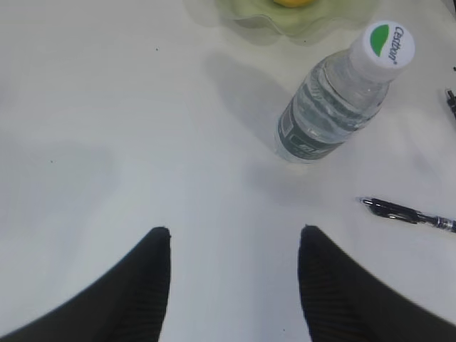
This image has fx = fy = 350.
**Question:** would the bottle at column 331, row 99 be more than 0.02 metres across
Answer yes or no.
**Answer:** yes

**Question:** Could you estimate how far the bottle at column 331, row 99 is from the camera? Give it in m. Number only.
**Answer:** 0.240

